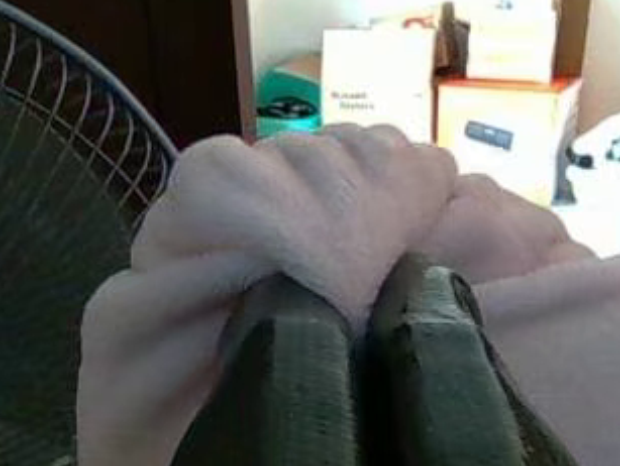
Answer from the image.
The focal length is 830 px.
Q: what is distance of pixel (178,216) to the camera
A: 4.1 inches
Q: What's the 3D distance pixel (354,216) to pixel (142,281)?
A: 1.1 inches
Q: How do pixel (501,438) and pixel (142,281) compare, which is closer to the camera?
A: pixel (501,438)
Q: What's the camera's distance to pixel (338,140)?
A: 4.4 inches
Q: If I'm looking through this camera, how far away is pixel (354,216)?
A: 3.8 inches
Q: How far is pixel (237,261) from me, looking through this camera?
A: 3.7 inches
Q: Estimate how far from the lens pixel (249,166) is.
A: 4.1 inches
